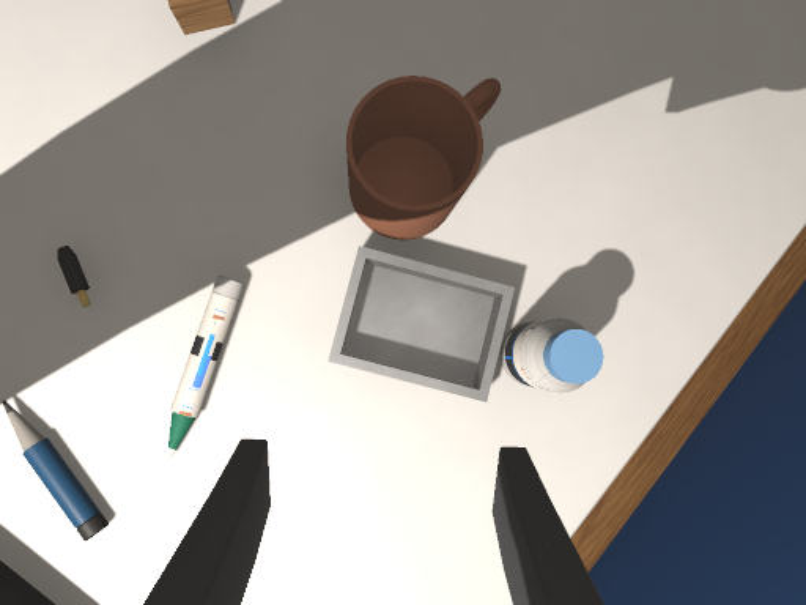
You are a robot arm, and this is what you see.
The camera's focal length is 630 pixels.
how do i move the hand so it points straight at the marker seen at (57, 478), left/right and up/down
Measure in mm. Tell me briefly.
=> 210mm to the left and 157mm down to line up with the marker seen at (57, 478).
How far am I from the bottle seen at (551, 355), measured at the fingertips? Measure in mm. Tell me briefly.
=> roughly 211mm
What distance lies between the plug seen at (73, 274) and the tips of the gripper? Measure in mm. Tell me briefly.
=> That's about 335mm.
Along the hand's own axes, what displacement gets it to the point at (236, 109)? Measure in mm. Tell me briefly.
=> The point at (236, 109) is 107mm to the left, 51mm up and 328mm forward.
